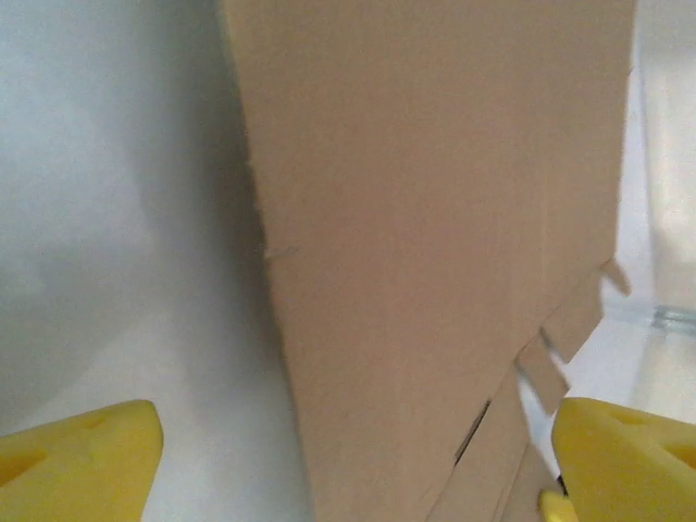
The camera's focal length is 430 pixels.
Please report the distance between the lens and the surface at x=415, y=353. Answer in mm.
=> 196 mm
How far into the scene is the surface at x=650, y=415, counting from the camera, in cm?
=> 7.9 cm
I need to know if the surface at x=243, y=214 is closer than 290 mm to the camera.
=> yes
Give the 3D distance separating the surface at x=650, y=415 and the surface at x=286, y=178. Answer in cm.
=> 10.2 cm
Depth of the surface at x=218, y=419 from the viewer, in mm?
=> 135 mm
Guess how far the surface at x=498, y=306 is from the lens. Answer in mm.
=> 256 mm
